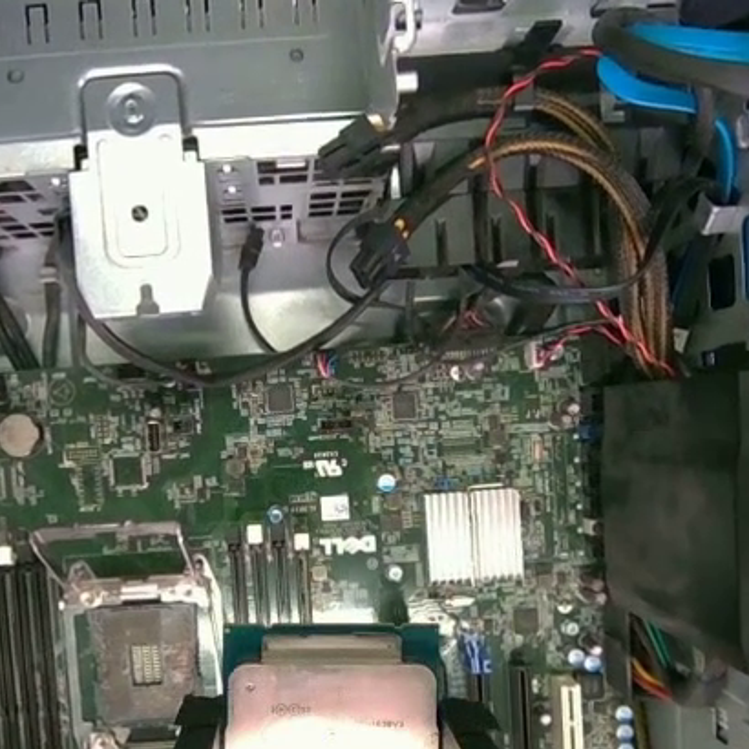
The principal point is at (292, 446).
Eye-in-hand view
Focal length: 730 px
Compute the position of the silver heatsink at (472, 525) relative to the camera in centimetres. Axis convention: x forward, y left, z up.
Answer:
33.6, -8.4, -3.6
